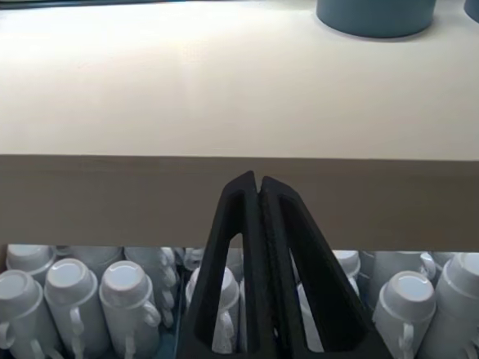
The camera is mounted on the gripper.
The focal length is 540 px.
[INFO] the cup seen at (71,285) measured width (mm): 66
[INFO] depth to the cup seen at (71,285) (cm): 72.5
